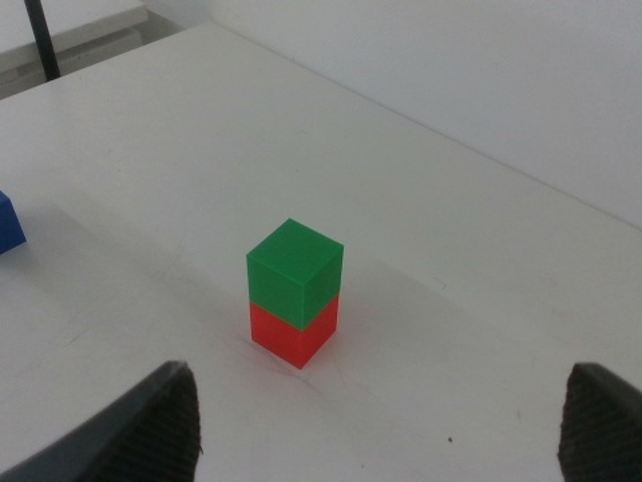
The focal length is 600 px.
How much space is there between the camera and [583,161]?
62.8 cm

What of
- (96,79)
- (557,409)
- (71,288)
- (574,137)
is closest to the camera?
(557,409)

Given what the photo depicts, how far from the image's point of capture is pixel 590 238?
61.0cm

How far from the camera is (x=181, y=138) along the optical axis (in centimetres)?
69.3

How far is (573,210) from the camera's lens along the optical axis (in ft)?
2.10

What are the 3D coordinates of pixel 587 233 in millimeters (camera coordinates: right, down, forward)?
(276, -8, 615)

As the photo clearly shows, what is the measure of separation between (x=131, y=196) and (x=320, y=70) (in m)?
0.34

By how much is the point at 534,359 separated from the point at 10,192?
0.52 meters

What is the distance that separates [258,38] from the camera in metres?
0.88

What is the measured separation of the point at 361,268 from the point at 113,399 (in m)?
0.24

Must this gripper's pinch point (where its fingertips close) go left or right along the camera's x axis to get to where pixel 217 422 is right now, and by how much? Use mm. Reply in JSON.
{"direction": "left", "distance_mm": 88}

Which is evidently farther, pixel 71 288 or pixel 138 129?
pixel 138 129

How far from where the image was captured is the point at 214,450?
0.43m

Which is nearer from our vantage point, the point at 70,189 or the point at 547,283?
the point at 547,283

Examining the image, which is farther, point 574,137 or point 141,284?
point 574,137

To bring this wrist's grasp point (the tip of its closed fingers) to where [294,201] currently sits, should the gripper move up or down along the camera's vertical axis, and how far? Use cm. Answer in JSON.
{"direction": "up", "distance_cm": 7.2}

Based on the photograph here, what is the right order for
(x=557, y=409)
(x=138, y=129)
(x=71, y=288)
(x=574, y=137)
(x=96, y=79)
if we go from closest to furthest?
(x=557, y=409) → (x=71, y=288) → (x=574, y=137) → (x=138, y=129) → (x=96, y=79)

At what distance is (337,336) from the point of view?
50.7 centimetres

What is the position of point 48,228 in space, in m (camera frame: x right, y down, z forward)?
(-0.255, -0.012, 0.585)

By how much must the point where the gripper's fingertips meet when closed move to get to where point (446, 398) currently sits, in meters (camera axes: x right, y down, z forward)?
(0.085, 0.092, 0.352)

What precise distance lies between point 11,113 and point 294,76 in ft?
1.11

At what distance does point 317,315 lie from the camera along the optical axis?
1.505 feet

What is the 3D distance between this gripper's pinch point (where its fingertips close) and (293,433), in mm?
343

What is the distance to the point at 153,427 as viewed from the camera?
0.09 m

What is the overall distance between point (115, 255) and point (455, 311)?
31.2 cm

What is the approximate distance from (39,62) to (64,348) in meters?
0.52

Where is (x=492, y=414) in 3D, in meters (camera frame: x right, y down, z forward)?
(0.132, 0.134, 0.462)
